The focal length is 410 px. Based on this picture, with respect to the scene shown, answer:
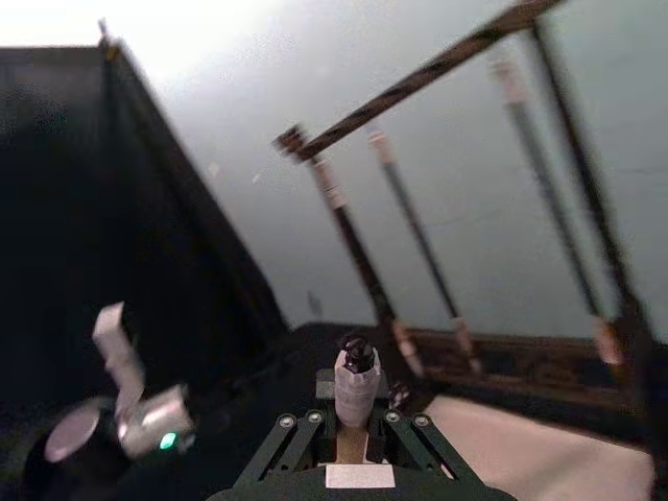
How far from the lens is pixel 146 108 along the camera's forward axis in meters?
1.068

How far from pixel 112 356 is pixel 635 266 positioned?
52.9cm

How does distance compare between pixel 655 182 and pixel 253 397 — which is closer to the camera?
pixel 655 182

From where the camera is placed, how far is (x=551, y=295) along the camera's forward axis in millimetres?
489

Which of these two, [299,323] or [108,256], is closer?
[108,256]

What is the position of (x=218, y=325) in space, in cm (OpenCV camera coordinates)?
(-29.5, 19.5, 107.5)

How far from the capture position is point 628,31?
32.2 cm

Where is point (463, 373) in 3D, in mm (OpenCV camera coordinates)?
(134, 124, 416)

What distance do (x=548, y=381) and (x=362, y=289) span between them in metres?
0.466

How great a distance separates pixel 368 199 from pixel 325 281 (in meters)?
0.293

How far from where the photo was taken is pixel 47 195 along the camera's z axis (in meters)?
0.909

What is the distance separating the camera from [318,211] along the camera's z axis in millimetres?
778

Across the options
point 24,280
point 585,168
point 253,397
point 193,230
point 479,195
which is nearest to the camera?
point 585,168

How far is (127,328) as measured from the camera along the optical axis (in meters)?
0.425

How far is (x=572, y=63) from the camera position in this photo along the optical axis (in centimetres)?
35.9

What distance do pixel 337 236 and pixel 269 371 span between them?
13.89 inches

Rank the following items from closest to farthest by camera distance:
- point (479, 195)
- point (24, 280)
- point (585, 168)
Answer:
point (585, 168)
point (479, 195)
point (24, 280)

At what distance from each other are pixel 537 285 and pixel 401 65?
1.024 feet

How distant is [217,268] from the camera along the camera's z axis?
1.101m

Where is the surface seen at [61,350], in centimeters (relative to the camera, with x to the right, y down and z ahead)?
(-57.9, 21.3, 87.2)

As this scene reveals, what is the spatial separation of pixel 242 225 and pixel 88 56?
56.6 centimetres

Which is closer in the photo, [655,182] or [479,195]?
[655,182]

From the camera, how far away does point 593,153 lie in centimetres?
38.2
